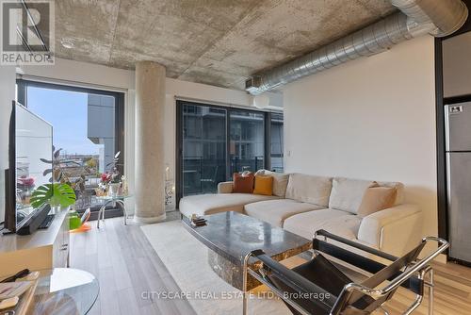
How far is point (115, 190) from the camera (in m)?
3.674
